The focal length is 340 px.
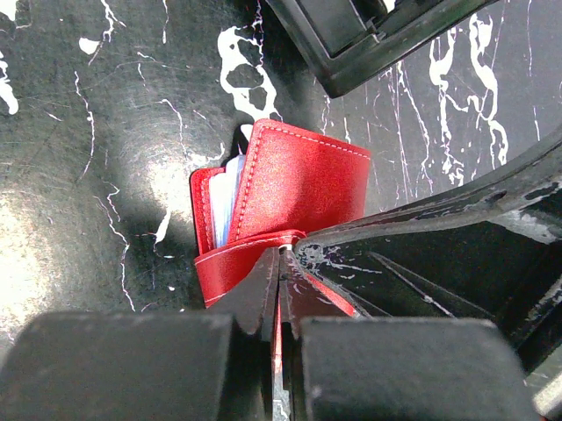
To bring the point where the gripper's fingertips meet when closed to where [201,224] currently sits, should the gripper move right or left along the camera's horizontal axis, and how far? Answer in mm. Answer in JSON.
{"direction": "left", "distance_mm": 33}

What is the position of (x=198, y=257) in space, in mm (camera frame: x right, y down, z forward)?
(-36, 19, 148)

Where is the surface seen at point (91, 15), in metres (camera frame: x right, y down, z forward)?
(-0.071, -0.074, 0.126)

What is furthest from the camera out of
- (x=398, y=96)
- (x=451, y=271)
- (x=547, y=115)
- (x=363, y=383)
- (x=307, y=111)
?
(x=547, y=115)

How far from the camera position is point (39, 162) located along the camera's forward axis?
0.123 m

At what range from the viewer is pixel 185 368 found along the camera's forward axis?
0.040m

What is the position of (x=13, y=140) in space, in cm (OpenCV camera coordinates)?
(-9.5, -2.6, 11.9)

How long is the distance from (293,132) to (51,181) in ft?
0.313

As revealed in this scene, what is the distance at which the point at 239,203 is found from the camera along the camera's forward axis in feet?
0.469

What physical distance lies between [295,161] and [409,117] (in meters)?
0.093

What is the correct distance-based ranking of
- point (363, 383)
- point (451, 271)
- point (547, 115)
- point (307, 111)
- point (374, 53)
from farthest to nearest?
point (547, 115), point (307, 111), point (374, 53), point (451, 271), point (363, 383)

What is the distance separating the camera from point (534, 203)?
8.4 cm

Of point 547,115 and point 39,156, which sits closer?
point 39,156

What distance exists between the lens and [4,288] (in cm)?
12.2

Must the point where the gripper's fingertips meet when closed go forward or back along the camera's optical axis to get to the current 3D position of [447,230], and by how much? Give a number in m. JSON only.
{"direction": "back", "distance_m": 0.047}

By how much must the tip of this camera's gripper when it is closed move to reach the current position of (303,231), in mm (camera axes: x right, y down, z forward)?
(11, -11, 5)

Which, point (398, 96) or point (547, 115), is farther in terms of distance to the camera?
point (547, 115)

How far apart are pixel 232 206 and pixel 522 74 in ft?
0.783

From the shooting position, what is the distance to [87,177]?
0.131 m

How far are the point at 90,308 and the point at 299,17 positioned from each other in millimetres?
140

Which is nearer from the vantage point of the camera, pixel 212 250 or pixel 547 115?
pixel 212 250

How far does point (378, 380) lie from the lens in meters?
0.038

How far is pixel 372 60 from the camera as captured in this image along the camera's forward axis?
13.0 centimetres

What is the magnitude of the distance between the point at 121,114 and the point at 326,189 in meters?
0.090

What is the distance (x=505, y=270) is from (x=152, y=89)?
5.49 inches

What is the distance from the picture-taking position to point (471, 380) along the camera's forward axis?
30mm

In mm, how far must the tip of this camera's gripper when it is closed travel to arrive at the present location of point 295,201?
26
